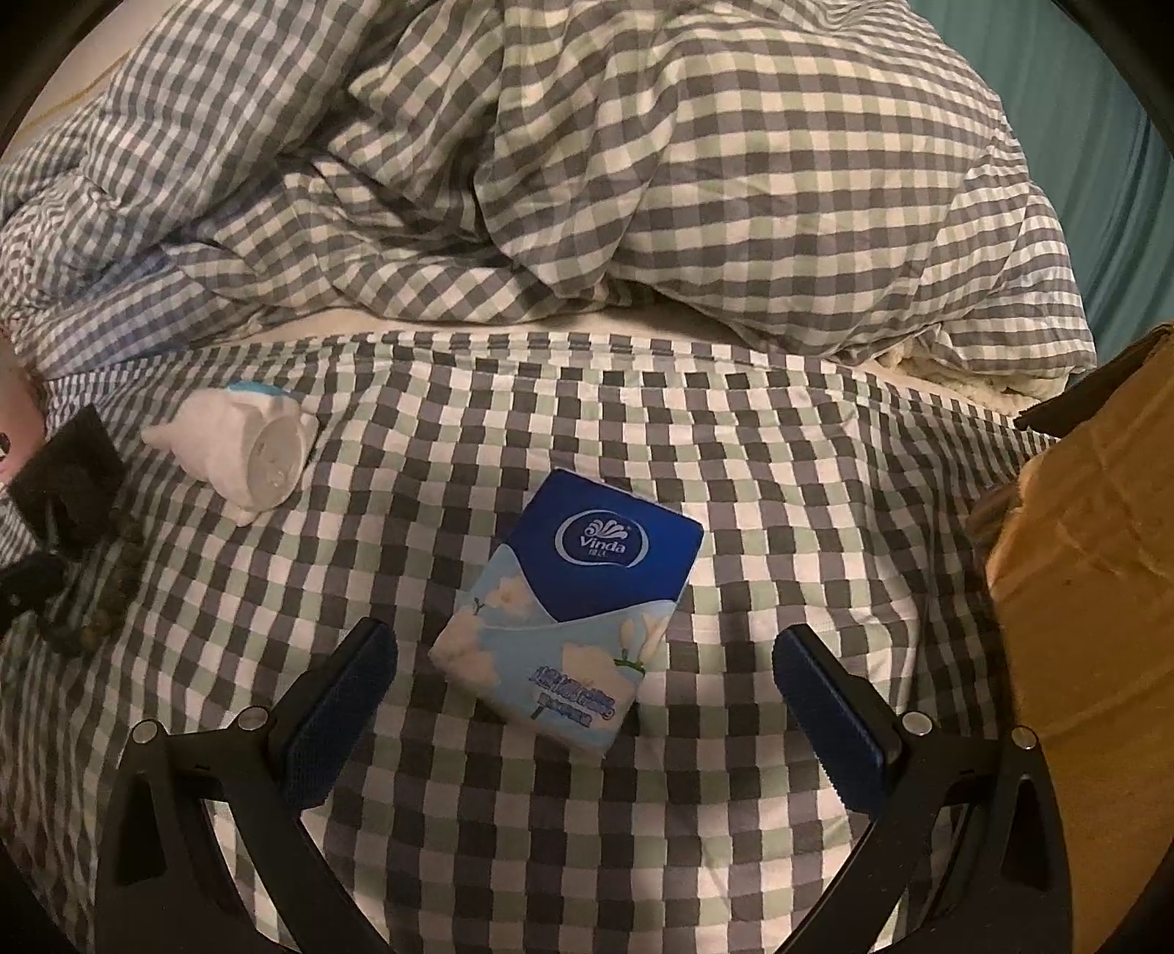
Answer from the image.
How far off is the blue Vinda tissue pack from whoever took this picture? -> 4.4 in, roughly.
will need to grip the blue Vinda tissue pack, how wide is it -> roughly 2.0 in
